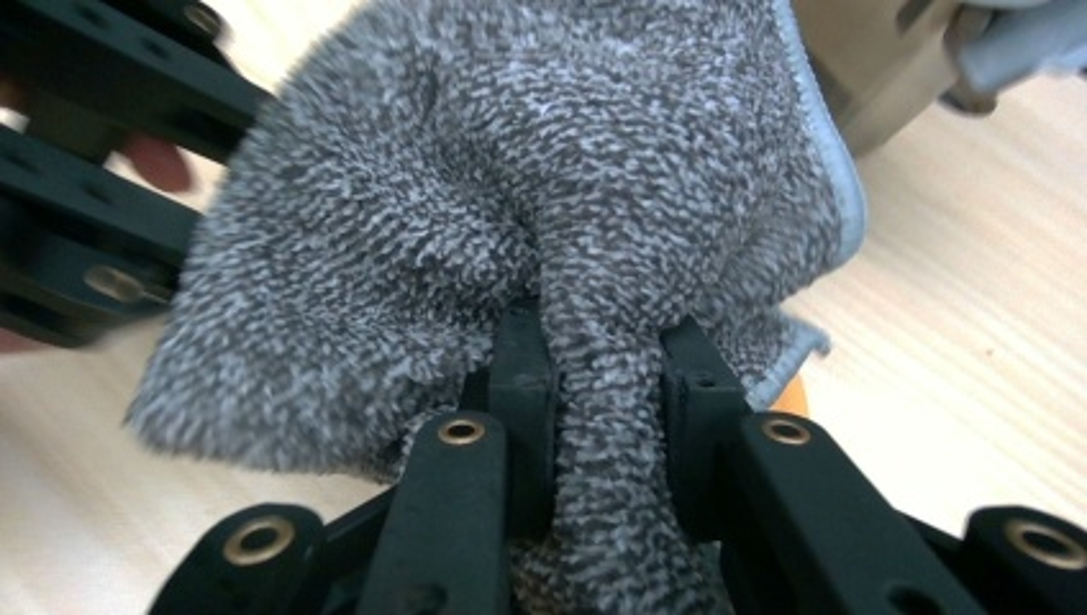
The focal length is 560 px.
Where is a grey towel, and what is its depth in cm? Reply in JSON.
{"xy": [514, 219], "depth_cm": 8.8}
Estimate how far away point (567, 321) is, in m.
0.081
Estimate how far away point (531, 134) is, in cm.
8.5
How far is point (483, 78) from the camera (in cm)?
8.7
